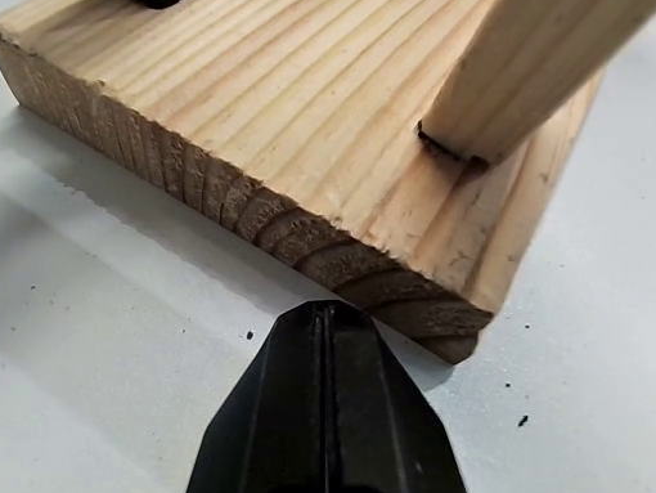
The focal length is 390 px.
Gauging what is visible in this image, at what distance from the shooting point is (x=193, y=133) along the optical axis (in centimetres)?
9.8

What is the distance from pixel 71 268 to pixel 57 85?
0.053 m

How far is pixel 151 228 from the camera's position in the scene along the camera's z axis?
0.356ft

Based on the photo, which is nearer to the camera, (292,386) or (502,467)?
(292,386)

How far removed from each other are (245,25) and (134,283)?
3.43 inches

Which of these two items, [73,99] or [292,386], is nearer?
[292,386]

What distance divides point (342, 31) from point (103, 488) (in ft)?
0.468

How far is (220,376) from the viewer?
0.289 ft

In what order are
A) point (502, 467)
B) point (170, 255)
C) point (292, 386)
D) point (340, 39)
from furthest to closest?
point (340, 39) > point (170, 255) > point (502, 467) > point (292, 386)

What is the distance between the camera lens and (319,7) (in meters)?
0.143

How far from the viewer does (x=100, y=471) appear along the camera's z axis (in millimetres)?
74

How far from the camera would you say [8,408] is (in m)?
0.078

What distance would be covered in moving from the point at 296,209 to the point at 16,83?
0.340 feet

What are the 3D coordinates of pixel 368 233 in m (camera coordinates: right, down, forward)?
(0.009, -0.003, 0.088)

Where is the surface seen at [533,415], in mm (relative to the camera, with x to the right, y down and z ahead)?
(48, 40, 91)

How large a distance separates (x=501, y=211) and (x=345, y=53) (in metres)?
0.070

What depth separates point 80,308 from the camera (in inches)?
3.65

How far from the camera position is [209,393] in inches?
3.36

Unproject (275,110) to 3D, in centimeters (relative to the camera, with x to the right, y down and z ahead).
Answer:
(-1.4, -3.6, 10.7)

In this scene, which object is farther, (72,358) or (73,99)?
(73,99)

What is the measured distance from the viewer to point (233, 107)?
10.5 centimetres

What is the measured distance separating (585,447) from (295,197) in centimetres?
8.8

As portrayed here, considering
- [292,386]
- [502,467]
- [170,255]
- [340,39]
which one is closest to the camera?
[292,386]
